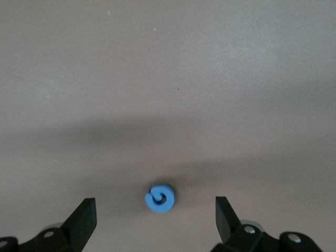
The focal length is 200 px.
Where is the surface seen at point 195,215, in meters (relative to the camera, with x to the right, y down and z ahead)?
(0.031, 0.104, 0.237)

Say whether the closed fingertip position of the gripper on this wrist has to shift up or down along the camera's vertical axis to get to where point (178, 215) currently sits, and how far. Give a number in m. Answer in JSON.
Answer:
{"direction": "down", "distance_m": 0.043}

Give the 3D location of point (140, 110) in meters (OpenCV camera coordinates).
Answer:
(-0.030, -0.018, 0.218)

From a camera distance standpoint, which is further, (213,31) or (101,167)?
(101,167)

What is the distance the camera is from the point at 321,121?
216 millimetres

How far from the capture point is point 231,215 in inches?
4.67

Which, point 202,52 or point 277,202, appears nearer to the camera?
point 202,52

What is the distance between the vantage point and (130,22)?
20.4 cm

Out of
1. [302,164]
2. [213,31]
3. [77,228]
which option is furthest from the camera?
[302,164]

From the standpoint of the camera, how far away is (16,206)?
0.242 metres

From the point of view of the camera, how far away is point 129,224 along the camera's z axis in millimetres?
241

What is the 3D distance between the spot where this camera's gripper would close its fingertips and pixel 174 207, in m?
0.081

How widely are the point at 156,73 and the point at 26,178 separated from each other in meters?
0.195

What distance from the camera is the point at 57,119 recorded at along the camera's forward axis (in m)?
0.223

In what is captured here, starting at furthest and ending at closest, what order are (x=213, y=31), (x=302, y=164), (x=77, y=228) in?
1. (x=302, y=164)
2. (x=213, y=31)
3. (x=77, y=228)

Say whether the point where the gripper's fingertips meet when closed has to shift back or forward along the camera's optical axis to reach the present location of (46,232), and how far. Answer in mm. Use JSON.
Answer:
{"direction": "back", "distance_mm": 61}

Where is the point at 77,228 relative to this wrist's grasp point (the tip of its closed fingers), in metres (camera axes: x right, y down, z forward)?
(-0.043, 0.000, -0.045)

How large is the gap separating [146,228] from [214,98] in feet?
0.559

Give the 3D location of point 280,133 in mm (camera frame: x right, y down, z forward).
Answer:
(121, 7, 219)

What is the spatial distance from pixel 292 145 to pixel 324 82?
0.071 meters

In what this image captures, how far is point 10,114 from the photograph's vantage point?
22.3cm

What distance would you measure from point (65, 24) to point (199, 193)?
0.756 feet

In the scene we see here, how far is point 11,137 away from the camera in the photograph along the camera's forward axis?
0.228 m

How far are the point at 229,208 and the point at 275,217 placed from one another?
0.149m

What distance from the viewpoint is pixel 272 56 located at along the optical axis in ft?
0.676

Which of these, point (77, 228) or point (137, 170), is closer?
point (77, 228)

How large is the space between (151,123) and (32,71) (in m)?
0.139
